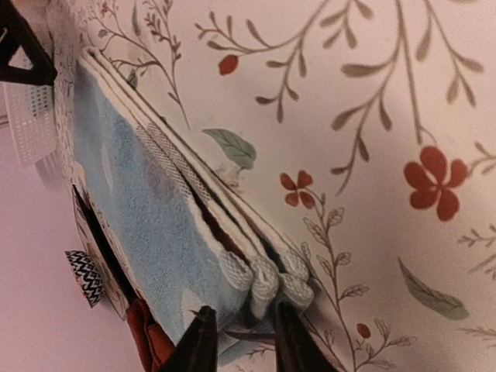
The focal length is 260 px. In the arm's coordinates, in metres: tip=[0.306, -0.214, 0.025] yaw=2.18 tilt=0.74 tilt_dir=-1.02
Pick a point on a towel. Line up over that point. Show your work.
Towel: pixel (166, 205)
Where the gripper would land: (247, 314)
Offset right in the image ≈ -0.060 m
Offset up in the image ≈ 0.025 m
Image right, in the arm's axes = (cos(yaw), sin(yaw)) = (cos(2.18), sin(2.18)) = (-0.572, 0.820)
Image up, in the arm's axes = (-sin(yaw), cos(yaw)) = (-0.820, -0.572)
Move = offset right × image right + offset up × image up = -0.060 × (-0.572, 0.820) + 0.025 × (-0.820, -0.572) = (0.014, -0.064) m
Target = tip + move = (0.306, -0.214) + (0.014, -0.064) = (0.320, -0.278) m
Length of the move = √(0.014² + (-0.064)²) = 0.066 m
Lined up to begin with (within 0.02 m)? 0.066 ≥ 0.02, so no
